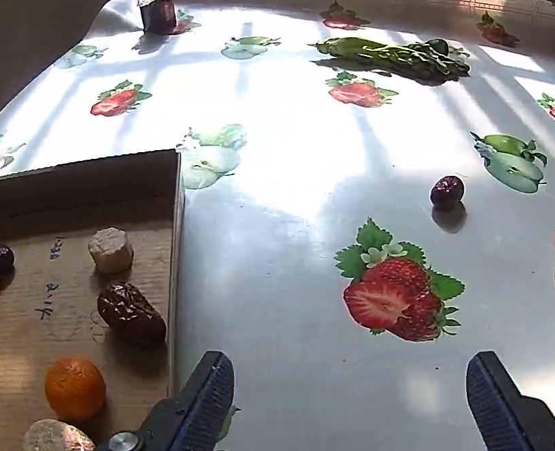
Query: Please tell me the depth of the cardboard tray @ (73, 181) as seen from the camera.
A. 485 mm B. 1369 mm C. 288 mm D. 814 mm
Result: C.
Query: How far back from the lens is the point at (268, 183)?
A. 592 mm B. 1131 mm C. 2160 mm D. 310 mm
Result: D.
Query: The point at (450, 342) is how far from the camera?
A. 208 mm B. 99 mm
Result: A.
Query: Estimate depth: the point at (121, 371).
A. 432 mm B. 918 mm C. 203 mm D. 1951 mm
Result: C.
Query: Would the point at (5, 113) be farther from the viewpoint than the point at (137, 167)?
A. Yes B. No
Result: A.
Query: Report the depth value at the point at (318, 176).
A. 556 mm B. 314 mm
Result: B.
